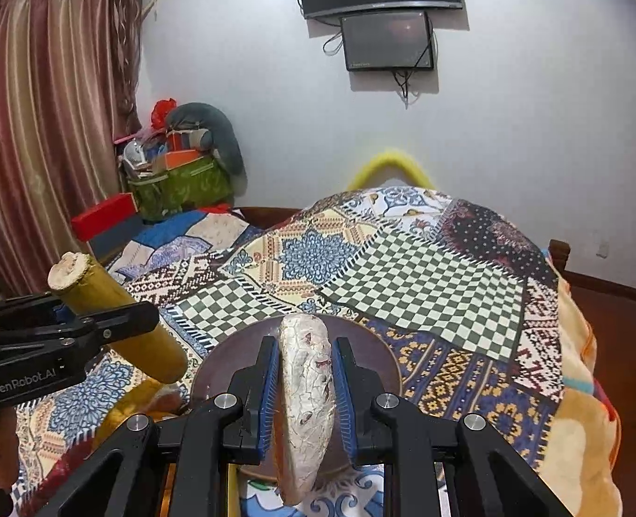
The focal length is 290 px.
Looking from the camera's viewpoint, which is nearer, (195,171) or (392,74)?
(392,74)

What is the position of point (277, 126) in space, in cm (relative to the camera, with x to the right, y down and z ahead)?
(-20.8, -71.8, 144.1)

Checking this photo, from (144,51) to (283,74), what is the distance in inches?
49.22

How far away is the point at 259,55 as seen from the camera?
1.247m

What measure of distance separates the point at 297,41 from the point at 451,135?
864 mm

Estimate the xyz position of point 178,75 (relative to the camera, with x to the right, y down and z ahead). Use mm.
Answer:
(-898, -1238, 1472)

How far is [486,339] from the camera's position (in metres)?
0.281

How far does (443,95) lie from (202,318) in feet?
4.169

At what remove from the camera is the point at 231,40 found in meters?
1.241

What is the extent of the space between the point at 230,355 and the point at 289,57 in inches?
57.40

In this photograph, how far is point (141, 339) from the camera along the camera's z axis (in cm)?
14.9

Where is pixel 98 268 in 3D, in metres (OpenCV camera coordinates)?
(-0.121, 0.003, 0.126)

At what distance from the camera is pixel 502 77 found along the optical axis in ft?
2.843

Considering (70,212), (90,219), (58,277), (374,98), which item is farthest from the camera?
(70,212)

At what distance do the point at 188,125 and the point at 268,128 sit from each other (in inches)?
18.94

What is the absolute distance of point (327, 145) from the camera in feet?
4.592

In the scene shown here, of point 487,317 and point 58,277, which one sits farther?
point 487,317

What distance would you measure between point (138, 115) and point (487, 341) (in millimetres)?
2296

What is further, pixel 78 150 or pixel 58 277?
pixel 78 150

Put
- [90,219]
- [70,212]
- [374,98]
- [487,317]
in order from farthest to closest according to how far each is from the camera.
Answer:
[70,212]
[374,98]
[90,219]
[487,317]

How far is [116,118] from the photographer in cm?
143.0

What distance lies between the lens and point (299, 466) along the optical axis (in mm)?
80

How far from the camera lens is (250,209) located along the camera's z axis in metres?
1.031
